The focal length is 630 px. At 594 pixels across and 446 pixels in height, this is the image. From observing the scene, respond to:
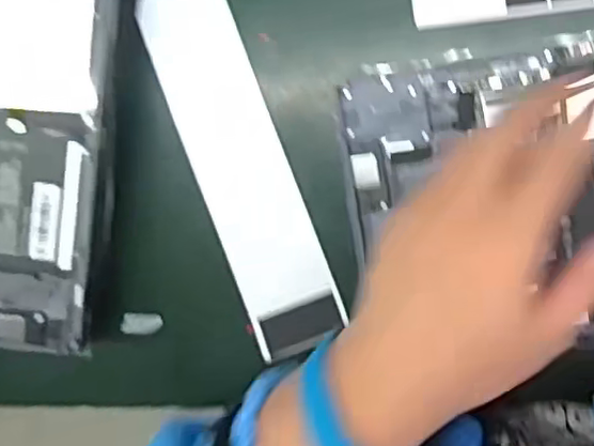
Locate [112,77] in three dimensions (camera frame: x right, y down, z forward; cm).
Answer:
(-10.5, -9.0, 40.1)

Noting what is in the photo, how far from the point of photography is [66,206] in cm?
41.8

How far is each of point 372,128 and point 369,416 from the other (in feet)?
0.505

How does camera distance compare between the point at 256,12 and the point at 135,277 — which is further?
the point at 135,277

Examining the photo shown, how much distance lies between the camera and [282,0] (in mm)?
374

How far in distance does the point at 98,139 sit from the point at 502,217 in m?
0.260

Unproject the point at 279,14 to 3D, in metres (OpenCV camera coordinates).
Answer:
(-0.010, -0.127, 0.376)

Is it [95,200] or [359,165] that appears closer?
[359,165]

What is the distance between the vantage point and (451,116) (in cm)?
33.7

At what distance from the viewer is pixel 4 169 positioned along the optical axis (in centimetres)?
42.8

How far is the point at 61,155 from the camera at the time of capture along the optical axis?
414mm

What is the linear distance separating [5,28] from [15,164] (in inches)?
3.20

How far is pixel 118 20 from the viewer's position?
39.7cm

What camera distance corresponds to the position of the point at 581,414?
339 millimetres

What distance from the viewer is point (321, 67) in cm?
37.5

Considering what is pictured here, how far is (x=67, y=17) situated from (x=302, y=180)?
0.550 feet

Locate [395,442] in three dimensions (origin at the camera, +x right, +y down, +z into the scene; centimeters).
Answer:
(4.2, 8.5, 27.0)

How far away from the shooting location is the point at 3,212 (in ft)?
1.412

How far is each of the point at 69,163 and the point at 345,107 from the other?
16.8 centimetres

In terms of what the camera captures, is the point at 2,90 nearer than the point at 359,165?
No

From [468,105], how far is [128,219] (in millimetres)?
215
